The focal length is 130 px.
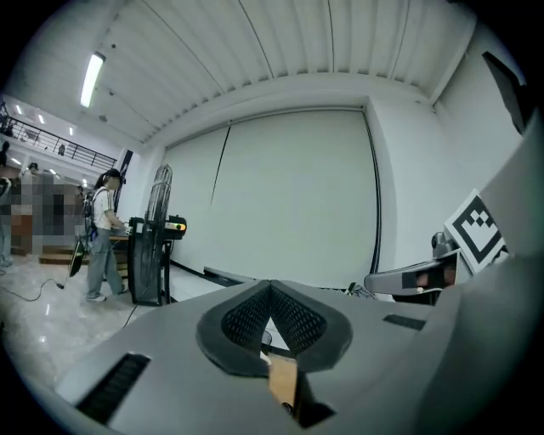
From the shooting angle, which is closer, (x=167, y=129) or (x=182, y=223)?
(x=182, y=223)

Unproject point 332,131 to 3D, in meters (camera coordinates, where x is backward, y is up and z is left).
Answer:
(-1.100, 0.933, -0.649)

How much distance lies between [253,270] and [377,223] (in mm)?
1205

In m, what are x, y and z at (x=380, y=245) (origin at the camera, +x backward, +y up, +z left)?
(-0.895, -0.219, -0.946)

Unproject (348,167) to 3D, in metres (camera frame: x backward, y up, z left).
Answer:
(-1.029, 0.489, -0.726)

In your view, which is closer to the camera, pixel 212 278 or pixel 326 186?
pixel 326 186

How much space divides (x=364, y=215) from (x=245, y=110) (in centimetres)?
182.4

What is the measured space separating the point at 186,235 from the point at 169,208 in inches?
25.52

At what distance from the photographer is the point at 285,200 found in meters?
1.160

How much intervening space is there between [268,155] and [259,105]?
2.377 ft

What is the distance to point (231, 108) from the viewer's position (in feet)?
4.277

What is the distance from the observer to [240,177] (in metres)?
1.332

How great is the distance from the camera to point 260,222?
1203 mm

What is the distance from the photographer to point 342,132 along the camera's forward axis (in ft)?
3.504

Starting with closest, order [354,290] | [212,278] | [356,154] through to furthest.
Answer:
[354,290] → [356,154] → [212,278]

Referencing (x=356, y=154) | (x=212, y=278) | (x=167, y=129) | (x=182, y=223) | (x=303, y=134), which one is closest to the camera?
(x=182, y=223)

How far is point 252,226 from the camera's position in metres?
1.220

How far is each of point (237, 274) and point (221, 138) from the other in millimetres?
1755

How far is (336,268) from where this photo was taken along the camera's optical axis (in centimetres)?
98.3

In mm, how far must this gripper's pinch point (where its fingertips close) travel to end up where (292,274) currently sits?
1069

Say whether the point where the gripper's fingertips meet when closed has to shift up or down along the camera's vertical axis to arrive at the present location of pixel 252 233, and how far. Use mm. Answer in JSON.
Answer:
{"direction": "down", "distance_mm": 68}

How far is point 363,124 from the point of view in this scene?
1.010m

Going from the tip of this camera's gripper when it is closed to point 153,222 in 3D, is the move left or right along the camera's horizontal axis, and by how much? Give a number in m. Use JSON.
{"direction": "left", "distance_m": 0.692}

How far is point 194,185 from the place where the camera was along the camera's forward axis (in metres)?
1.553

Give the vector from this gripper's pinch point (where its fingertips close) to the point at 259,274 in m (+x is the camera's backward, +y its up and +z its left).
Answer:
(-1.037, -0.458, 0.108)

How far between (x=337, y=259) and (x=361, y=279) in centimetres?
29.3

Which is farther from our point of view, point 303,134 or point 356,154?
point 303,134
